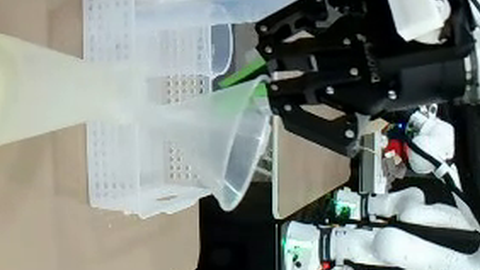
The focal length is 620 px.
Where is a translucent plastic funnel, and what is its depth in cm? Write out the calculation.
Position in the image: (218, 128)
Endpoints: (189, 162), (262, 99)
Size in the image = sqrt((262 - 189)**2 + (162 - 99)**2) = 96 px
Real size ~ 7.2 cm
Distance = focal length * real size / size in the image = 620 * 7.2 / 96 = 46.5 cm
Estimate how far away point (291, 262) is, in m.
1.974
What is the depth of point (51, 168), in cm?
62.8
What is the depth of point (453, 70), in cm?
40.1
